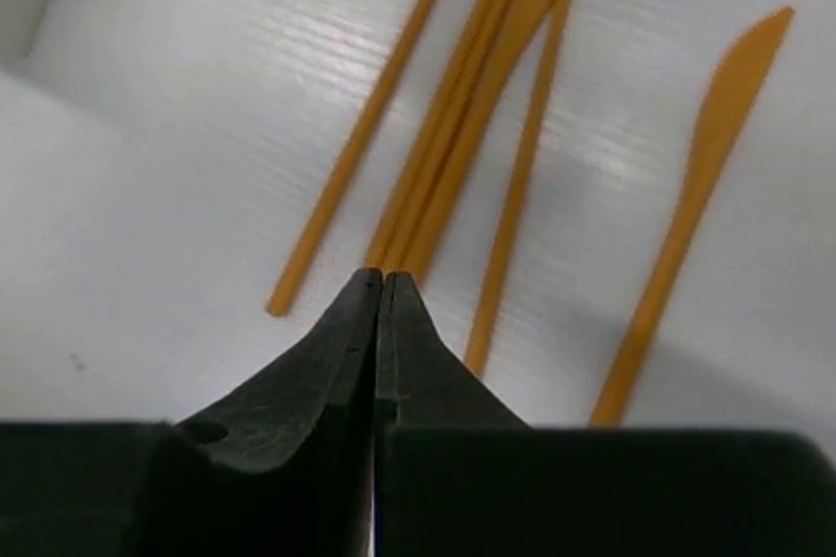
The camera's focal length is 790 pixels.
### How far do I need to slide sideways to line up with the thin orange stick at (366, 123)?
Left 1.2cm.

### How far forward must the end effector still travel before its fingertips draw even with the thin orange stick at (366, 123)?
11.9cm.

